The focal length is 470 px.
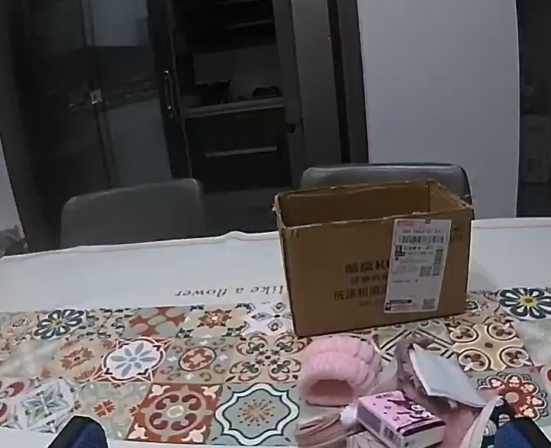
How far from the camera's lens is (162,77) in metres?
1.781

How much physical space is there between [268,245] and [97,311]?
344 mm

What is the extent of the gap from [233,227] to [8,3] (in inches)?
78.27

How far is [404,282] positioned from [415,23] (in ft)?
4.194

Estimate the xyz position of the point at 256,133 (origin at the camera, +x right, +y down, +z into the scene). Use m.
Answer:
(-0.156, -0.720, 3.671)

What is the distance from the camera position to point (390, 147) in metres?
1.682

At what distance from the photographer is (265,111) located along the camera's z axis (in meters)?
3.610

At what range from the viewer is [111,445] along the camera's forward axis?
42.9cm

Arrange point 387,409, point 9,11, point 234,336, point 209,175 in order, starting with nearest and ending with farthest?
1. point 387,409
2. point 234,336
3. point 9,11
4. point 209,175

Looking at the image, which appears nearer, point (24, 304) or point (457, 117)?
point (24, 304)

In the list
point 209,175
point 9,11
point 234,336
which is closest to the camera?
point 234,336

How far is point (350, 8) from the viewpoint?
1.525 m

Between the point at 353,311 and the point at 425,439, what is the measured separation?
0.740 ft

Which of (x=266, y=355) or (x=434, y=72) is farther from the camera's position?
(x=434, y=72)

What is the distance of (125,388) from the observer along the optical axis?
0.520 m

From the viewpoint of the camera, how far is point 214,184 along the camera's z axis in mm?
3840

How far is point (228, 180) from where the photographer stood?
12.508ft

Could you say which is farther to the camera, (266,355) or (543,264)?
(543,264)

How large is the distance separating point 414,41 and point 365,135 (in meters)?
0.393

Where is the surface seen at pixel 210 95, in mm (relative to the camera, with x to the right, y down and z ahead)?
(-568, -1127, 3957)

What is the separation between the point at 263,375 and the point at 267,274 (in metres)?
0.274

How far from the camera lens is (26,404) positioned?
1.652ft

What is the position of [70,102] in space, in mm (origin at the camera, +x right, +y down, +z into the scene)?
(-891, -550, 1874)
